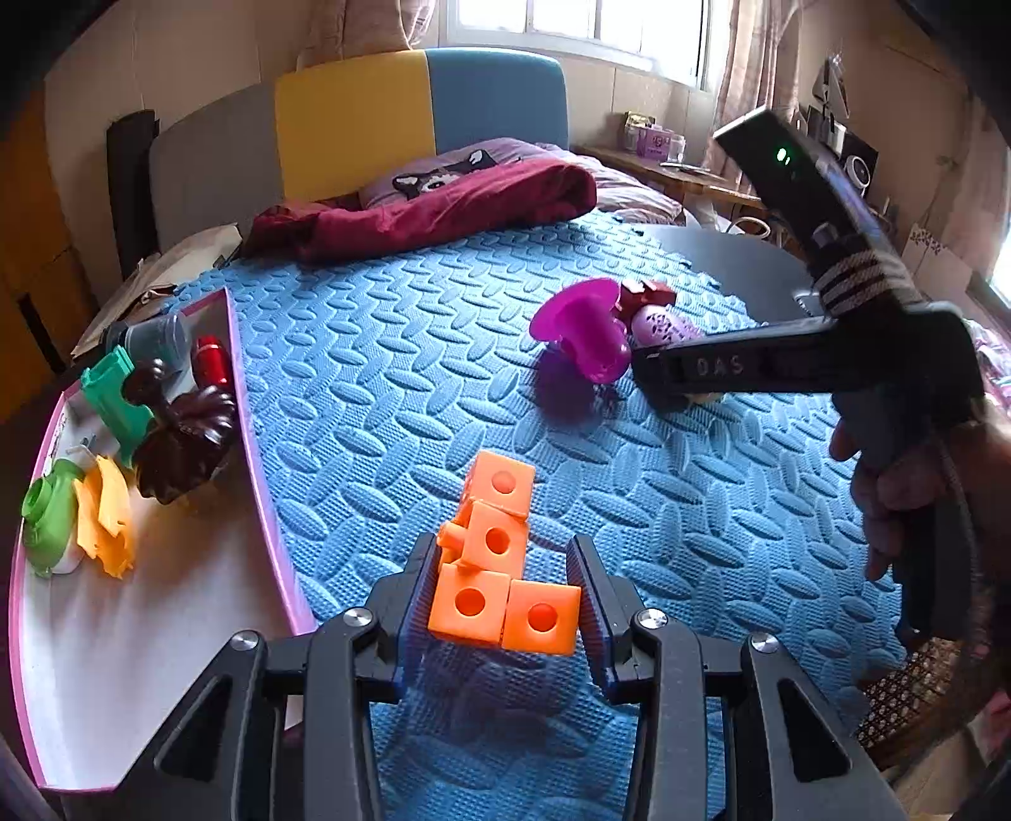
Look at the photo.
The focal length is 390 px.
[request] I'm curious how wide the magenta cup is. Answer in a sentence.
[reply] From the image, the width of the magenta cup is estimated at 0.047 m.
[request] Depth reading at the magenta cup? Tell me briefly.
[reply] The camera depth at the magenta cup is 0.191 m.
[request] How far is it from the red cylinder at x=212, y=363 over to the magenta cup at x=577, y=320? Answer in a sentence.
[reply] The straight-line distance between the red cylinder at x=212, y=363 and the magenta cup at x=577, y=320 is 0.207 m.
